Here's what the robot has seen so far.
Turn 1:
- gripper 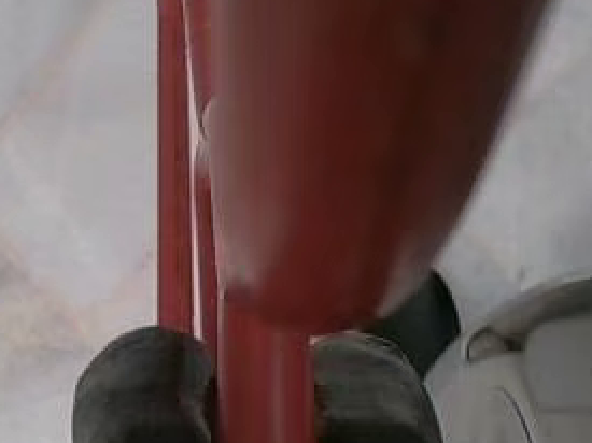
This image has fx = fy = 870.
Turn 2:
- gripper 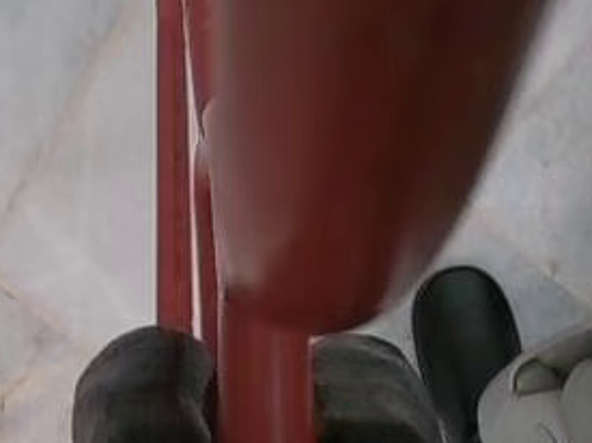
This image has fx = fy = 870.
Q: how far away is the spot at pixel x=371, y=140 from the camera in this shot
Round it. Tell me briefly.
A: Somewhere near 8 centimeters.
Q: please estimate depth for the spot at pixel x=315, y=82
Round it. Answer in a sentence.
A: It's about 7 centimeters away.
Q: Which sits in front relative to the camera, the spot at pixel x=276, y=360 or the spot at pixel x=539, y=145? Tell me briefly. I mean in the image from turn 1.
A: The spot at pixel x=276, y=360.
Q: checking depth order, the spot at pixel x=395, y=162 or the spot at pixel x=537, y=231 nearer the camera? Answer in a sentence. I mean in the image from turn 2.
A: The spot at pixel x=395, y=162 is closest.
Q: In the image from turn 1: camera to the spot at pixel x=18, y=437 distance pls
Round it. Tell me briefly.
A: About 59 centimeters.
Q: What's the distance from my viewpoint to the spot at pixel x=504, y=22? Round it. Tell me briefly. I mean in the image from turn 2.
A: 7 centimeters or so.
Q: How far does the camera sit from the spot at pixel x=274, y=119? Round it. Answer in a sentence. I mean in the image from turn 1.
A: Its depth is about 8 centimeters.
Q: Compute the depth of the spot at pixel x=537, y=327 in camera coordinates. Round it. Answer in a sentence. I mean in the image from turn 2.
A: It's roughly 63 centimeters from the lens.
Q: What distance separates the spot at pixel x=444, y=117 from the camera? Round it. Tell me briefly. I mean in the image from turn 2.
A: Maybe 8 centimeters.
